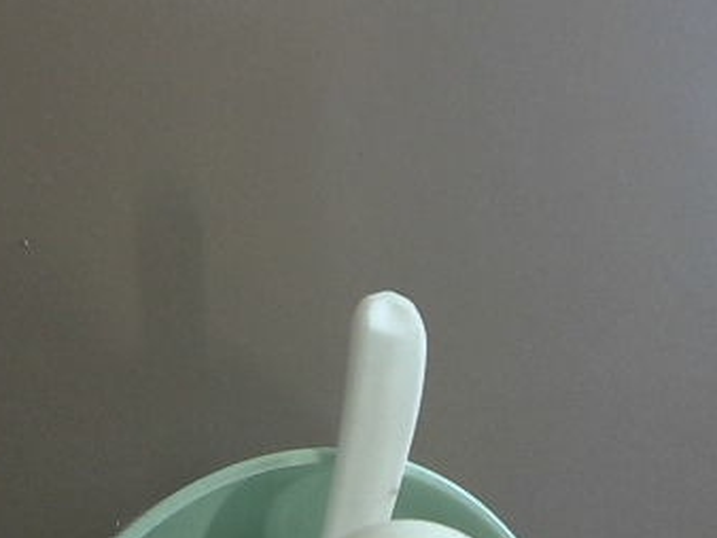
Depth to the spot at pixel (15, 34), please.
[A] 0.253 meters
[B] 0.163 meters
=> A
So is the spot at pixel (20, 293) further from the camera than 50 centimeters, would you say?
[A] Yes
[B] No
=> B
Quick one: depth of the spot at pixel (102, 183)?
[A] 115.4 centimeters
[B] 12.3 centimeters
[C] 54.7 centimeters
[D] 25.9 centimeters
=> D
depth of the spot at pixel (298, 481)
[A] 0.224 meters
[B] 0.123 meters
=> A
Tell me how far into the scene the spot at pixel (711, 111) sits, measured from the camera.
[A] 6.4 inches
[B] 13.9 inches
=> B
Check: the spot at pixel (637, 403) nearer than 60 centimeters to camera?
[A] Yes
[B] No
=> A
